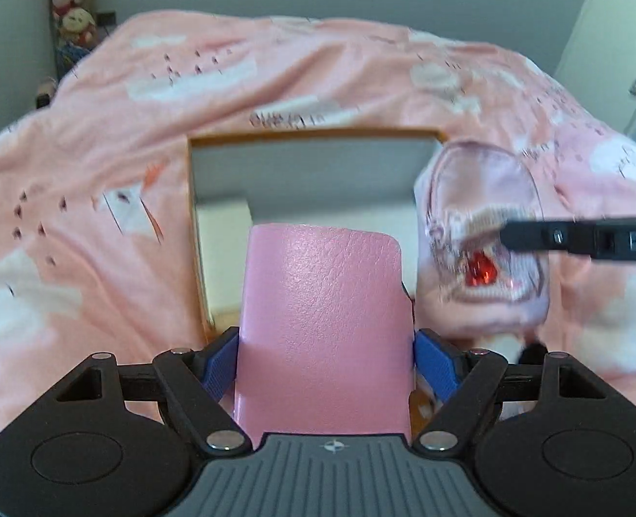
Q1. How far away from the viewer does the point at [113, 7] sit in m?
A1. 1.409

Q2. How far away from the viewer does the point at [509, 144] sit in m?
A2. 0.666

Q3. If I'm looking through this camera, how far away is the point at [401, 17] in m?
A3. 1.722

